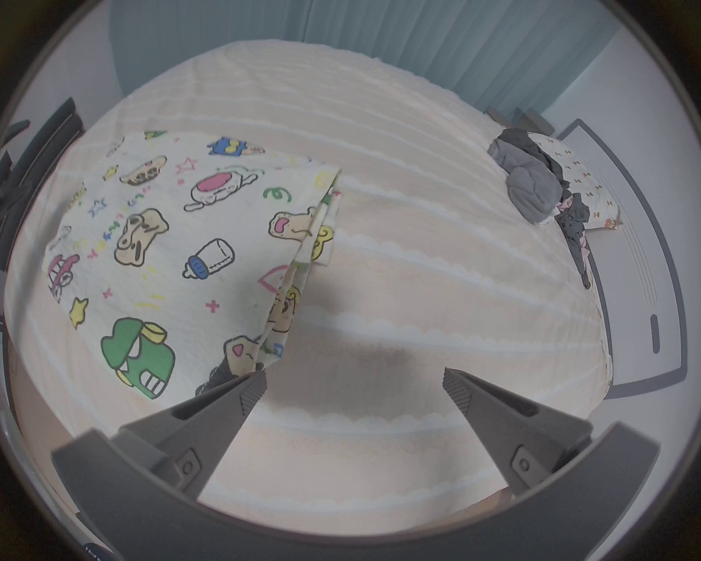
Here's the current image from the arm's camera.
Input: Taking depth into account, what's the distance between the spot at pixel x=307, y=291 and the spot at pixel x=517, y=289? Report lengths in cm. Digits only.
Output: 29.4
Input: Estimate the distance from the camera to the spot at pixel x=318, y=409. Report lengths in cm. Digits only.
Output: 11.8
Input: Looking at this photo, what's the depth of the spot at pixel x=345, y=255? Report lengths in cm. Digits only.
Output: 16.7
Input: Tell me how far into the scene the spot at pixel x=307, y=291 sits, measured from the camera. Report lengths in cm. Digits only.
Output: 14.7
Input: How far does the camera sit from the spot at pixel x=406, y=449? Report lengths in cm. Digits only.
Output: 12.1
Input: Estimate the distance from the camera to the spot at pixel x=478, y=243. Report lengths in cm. Digits only.
Output: 22.5
Input: Give the depth of the spot at pixel x=517, y=289 relative to the camera. Report lengths in cm. Digits only.
Output: 22.5
Input: How far does the spot at pixel x=246, y=233 lie from the point of view of this shot? Report lengths in cm. Digits only.
Output: 12.0
